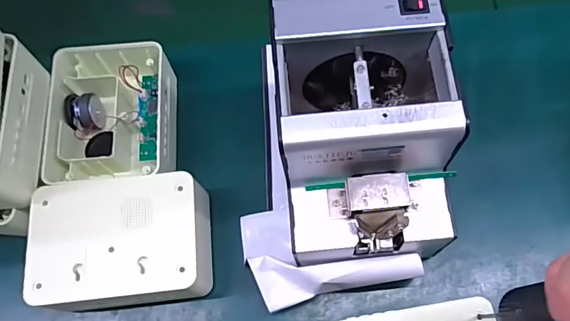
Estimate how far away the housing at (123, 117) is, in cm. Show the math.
Endpoints: (108, 45), (108, 177)
Real span ≈ 13.0 cm
Span in the image = 177 − 45 = 132 px
Focal length ≈ 430 px
Depth = focal length × real span / span in the image = 430 × 13.0 / 132 = 42.3 cm
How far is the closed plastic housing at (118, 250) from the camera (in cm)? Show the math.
Endpoints: (26, 241), (211, 241)
Real span ≈ 16.5 cm
Span in the image = 211 − 26 = 185 px
Depth = focal length × real span / span in the image = 430 × 16.5 / 185 = 38.4 cm
